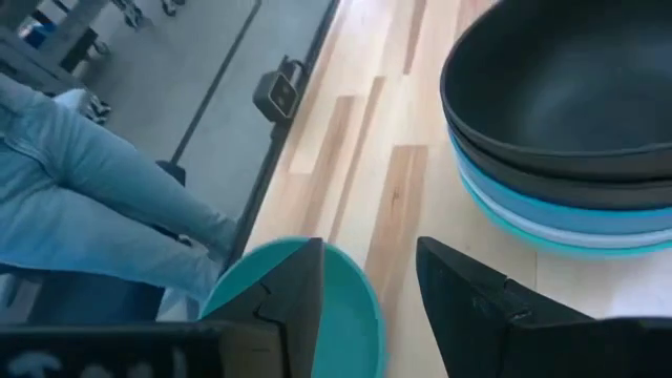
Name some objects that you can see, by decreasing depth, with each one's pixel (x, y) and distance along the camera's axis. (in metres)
1. teal bowl: [351, 343]; 0.270 m
2. black bowl: [582, 89]; 0.224 m
3. light blue bowl: [549, 214]; 0.166 m
4. black bowl: [649, 194]; 0.136 m

